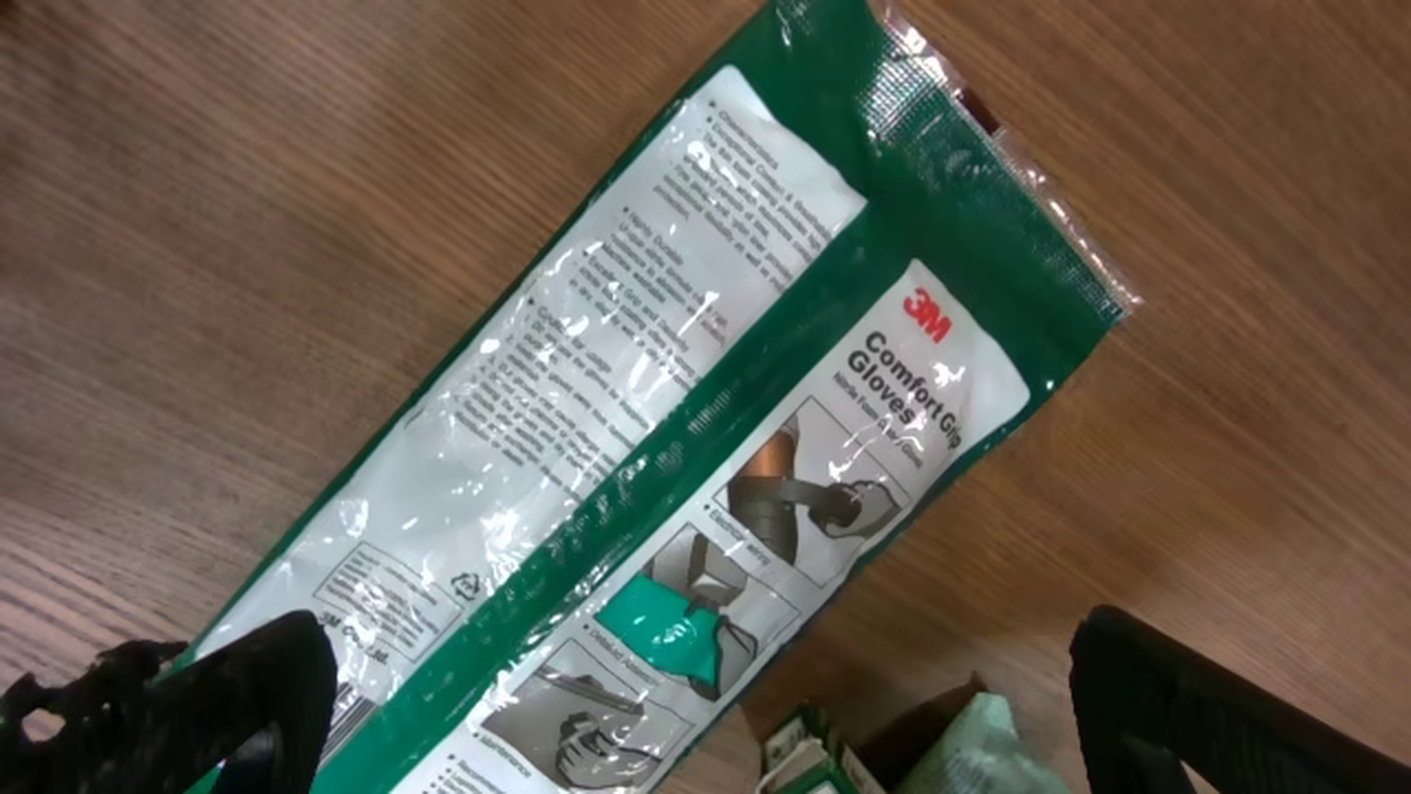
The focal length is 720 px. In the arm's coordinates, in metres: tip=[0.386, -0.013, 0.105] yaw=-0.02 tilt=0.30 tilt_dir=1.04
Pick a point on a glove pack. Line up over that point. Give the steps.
Glove pack: pixel (662, 486)
Going straight down, the gripper lands at: (650, 450)
Gap right in the image ≈ 0.003 m
Gap up in the image ≈ -0.010 m
Image right, in the arm's axes = (cos(yaw), sin(yaw)) = (cos(-0.02), sin(-0.02)) = (1.000, -0.020)
Image up, in the arm's axes = (-sin(yaw), cos(yaw)) = (0.020, 1.000)
Move = gap right × image right + gap up × image up = 0.003 × (1.000, -0.020) + (-0.010) × (0.020, 1.000) = (0.003, -0.010) m
Goal = tip + move = (0.386, -0.013) + (0.003, -0.010) = (0.389, -0.023) m
Length of the move = √(0.003² + (-0.010)²) = 0.010 m
Already lined up (within 0.02 m)? 0.010 < 0.02, so yes
